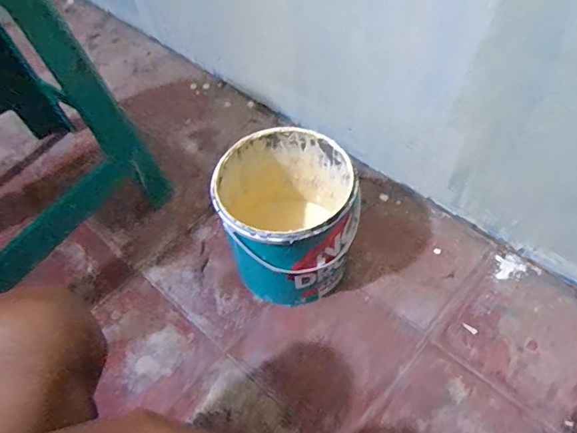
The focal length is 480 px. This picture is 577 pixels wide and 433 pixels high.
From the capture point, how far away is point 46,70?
2.831 ft

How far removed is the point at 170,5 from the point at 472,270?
0.833 m

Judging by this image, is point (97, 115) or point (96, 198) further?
point (97, 115)

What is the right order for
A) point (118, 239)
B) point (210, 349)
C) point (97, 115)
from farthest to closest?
point (97, 115) → point (118, 239) → point (210, 349)

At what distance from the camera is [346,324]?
70.0cm

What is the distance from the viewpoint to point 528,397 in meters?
0.627

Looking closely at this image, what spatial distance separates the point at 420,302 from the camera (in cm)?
71.3

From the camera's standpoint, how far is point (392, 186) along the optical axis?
849mm

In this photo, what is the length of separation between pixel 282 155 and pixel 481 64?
29.1cm

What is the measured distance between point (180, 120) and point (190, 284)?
38.6 centimetres

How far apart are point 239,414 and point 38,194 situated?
2.091ft

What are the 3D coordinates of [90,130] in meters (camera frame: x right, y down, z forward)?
(-0.401, -0.175, 0.980)

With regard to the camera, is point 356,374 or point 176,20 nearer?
point 356,374

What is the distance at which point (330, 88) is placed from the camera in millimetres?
841

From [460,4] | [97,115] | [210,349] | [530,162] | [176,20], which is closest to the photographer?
[460,4]

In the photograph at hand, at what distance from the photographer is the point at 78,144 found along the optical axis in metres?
0.969

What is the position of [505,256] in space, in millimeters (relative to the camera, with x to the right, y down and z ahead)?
(338, 62, 753)

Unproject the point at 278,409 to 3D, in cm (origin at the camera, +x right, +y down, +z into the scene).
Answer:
(-1.4, 25.5, 63.8)

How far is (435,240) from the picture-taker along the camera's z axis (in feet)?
2.544

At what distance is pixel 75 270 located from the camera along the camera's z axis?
2.583ft

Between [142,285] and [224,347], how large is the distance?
174 millimetres

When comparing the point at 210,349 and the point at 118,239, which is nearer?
the point at 210,349

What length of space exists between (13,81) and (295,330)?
2.147 feet
